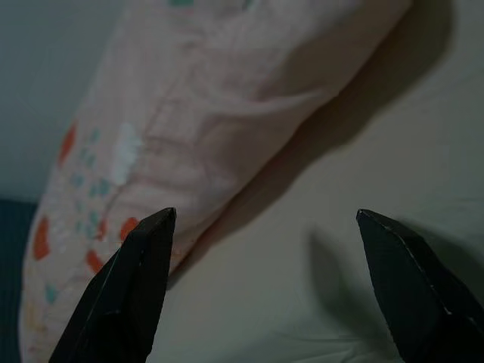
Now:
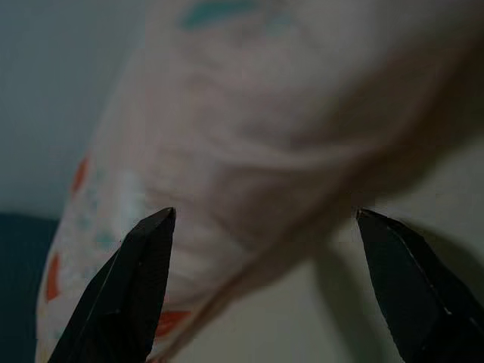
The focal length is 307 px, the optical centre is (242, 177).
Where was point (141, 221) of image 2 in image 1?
on the gripper
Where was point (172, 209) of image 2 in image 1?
on the gripper
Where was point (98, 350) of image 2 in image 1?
on the gripper
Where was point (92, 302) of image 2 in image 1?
on the gripper
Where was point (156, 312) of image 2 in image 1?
on the gripper
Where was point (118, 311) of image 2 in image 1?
on the gripper
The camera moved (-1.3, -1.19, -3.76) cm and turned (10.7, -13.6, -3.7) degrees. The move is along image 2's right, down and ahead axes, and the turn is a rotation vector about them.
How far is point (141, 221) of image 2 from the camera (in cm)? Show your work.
Match in image 1: it moves with the camera, so can't triangulate
Depth by eye ≈ 9.5 cm
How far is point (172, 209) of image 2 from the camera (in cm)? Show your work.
Match in image 1: it moves with the camera, so can't triangulate
Depth by eye ≈ 10.3 cm
